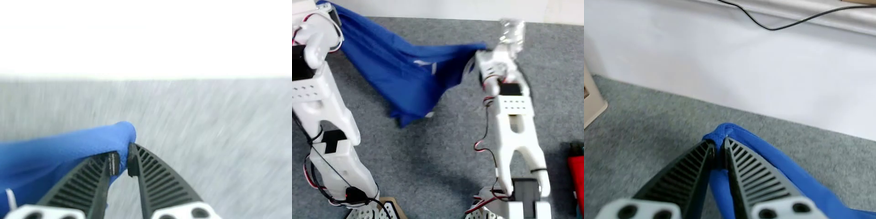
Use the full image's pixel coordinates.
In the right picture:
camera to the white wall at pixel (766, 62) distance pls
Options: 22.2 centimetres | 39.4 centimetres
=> 39.4 centimetres
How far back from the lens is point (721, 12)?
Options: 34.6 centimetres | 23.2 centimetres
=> 34.6 centimetres
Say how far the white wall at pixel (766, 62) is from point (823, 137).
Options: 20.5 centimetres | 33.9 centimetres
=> 20.5 centimetres
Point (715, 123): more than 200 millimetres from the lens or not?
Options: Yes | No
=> Yes
